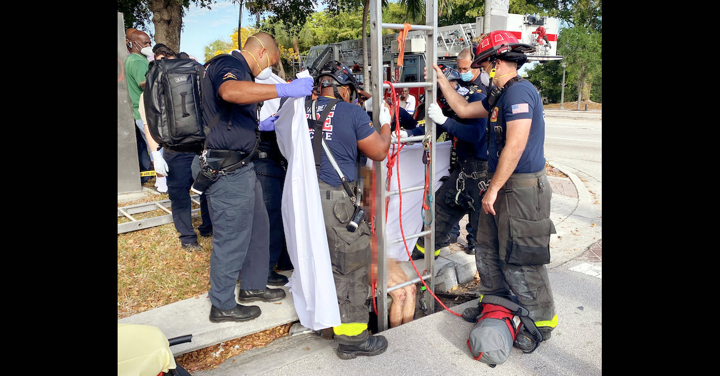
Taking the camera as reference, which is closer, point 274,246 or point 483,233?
point 483,233

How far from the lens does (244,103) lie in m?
2.88

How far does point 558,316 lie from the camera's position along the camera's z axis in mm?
3447

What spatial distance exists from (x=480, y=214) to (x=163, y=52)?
420 cm

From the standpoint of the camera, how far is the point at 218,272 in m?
3.16

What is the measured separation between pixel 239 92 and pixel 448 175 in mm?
2483

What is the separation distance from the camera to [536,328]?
3.02m

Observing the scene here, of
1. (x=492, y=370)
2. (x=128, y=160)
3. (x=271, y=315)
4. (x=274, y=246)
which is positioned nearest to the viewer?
(x=492, y=370)

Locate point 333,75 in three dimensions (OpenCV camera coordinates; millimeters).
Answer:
(-181, -778, 3139)

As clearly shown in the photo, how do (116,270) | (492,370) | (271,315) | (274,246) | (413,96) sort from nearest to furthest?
(116,270) < (492,370) < (271,315) < (274,246) < (413,96)

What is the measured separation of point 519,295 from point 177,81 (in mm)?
2701

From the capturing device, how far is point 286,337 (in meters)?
3.43

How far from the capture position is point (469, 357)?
2.92m

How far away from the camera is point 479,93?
434 cm

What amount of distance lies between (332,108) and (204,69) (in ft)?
2.95

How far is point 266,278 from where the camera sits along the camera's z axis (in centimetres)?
359

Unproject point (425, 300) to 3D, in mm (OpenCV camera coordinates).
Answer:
(550, 948, 3822)

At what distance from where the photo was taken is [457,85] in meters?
4.72

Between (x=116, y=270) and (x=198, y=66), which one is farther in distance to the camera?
(x=198, y=66)

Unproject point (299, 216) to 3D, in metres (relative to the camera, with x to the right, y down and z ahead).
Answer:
(-0.41, 0.19, 3.02)

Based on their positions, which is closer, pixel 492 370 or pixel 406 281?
pixel 492 370

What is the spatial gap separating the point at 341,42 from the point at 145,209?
16.4 metres

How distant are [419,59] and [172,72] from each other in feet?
32.9
